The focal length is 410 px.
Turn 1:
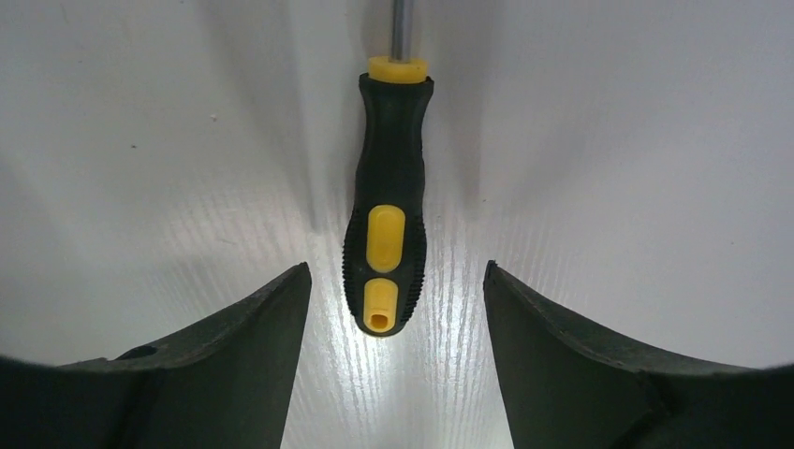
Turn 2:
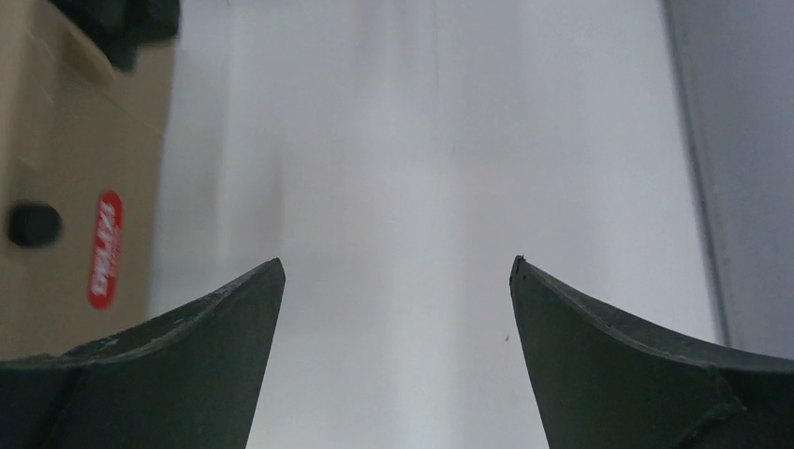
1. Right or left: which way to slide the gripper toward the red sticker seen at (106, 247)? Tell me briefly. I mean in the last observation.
Left, I think.
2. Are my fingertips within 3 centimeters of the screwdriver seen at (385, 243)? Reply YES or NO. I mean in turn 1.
YES
